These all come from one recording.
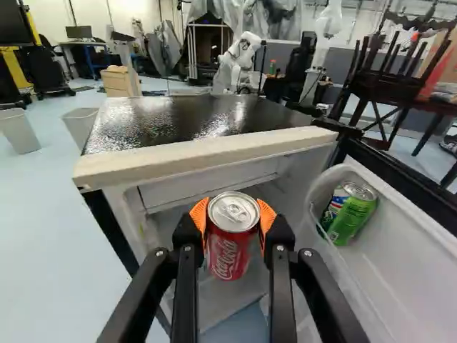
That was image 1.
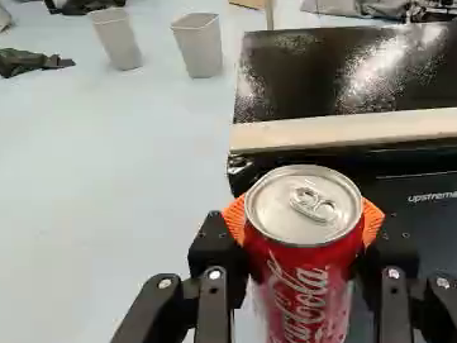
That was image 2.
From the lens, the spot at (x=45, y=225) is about 1461 mm away.
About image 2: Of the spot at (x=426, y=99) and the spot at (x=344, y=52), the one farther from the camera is the spot at (x=344, y=52).
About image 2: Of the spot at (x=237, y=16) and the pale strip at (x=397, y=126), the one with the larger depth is the spot at (x=237, y=16).
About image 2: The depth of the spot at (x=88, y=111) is 2140 mm.
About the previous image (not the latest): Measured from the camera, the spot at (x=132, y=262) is 296 mm away.
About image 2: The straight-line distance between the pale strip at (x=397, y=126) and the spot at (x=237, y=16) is 3386 mm.
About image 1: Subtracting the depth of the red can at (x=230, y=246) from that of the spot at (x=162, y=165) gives 46 mm.
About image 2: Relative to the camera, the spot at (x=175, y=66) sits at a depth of 2506 mm.
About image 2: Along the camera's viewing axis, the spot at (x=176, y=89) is 2212 mm out.
